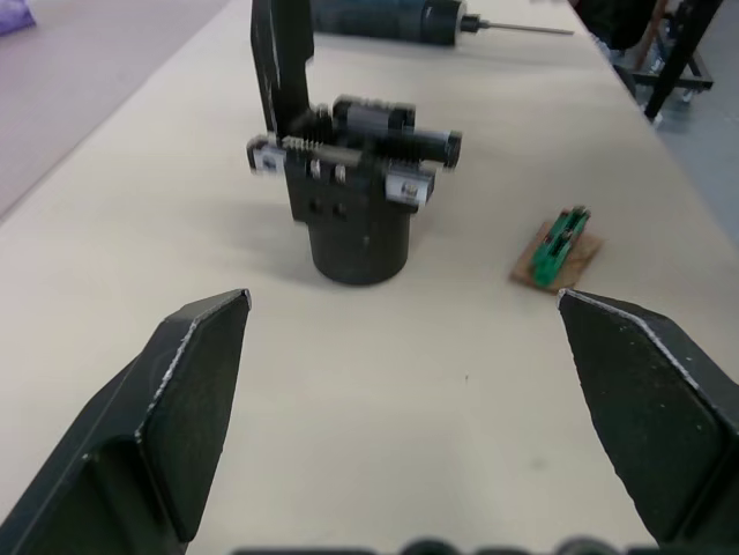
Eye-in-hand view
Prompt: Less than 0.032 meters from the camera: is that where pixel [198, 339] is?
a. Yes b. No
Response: b

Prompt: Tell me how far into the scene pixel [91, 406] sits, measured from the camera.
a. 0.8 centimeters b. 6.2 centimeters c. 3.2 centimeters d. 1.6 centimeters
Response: b

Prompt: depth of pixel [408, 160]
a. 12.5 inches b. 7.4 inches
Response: b

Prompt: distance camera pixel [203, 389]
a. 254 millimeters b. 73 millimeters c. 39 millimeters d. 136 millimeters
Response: b

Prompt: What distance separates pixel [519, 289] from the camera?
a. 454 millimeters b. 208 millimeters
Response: b

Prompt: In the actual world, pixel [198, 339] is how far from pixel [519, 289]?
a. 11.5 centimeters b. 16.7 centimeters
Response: b

